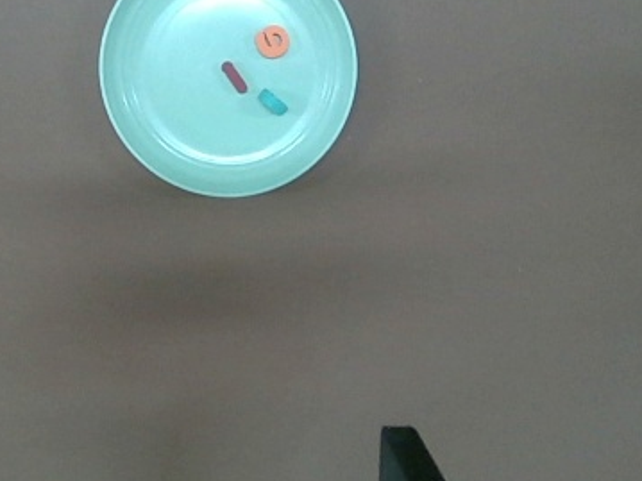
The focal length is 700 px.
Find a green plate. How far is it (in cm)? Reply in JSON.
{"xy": [190, 15], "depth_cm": 54.1}
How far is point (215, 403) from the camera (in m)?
0.623
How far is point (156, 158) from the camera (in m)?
0.553
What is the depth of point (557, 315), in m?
0.599
